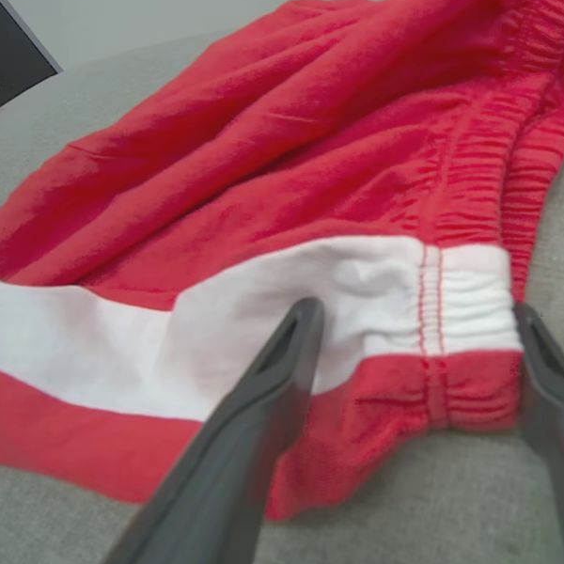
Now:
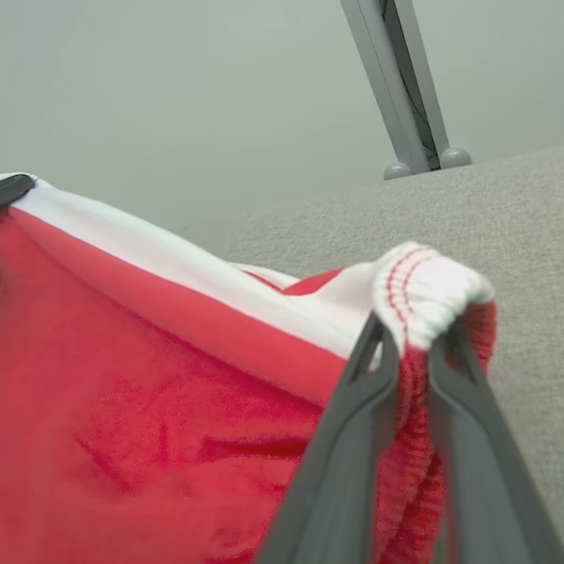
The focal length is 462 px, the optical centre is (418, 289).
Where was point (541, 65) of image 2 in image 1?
out of view
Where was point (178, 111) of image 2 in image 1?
out of view
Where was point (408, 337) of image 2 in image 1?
moved
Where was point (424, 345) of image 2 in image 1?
moved
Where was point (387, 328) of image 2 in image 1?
moved
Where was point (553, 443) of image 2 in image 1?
out of view
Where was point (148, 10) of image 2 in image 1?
out of view
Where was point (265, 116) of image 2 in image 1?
out of view
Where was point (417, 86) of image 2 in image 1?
out of view
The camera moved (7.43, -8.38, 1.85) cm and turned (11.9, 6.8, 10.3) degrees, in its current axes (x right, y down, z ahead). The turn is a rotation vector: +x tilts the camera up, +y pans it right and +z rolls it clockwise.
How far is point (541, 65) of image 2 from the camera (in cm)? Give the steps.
In image 1: out of view, so can't triangulate
Depth ≈ 49.9 cm
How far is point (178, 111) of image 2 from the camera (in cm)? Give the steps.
In image 1: out of view, so can't triangulate
Depth ≈ 57.8 cm
